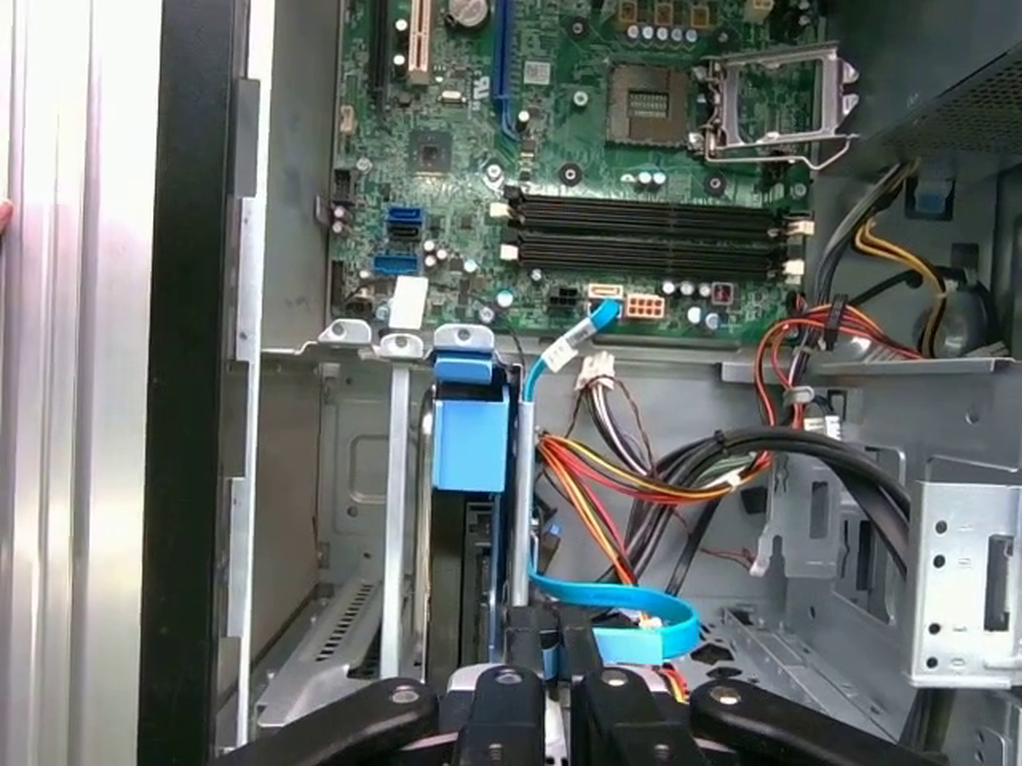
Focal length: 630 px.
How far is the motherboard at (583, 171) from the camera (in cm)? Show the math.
Physical size ≈ 24.4 cm
Endpoints: (334, 171), (810, 171)
Size in the image = 810 − 334 = 476 px
Depth = focal length × physical size / size in the image = 630 × 24.4 / 476 = 32.3 cm
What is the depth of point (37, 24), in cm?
33.4
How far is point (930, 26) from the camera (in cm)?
25.3
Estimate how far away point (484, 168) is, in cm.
32.5
